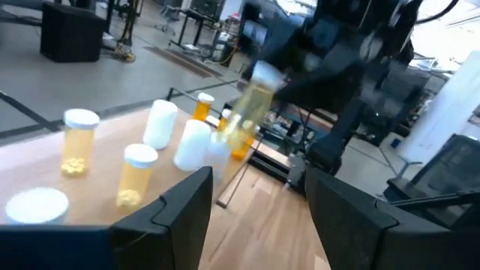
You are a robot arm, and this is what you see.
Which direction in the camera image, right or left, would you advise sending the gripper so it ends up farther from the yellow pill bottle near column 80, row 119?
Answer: right
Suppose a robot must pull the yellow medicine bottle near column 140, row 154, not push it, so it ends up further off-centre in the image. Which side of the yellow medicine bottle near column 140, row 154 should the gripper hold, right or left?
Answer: left
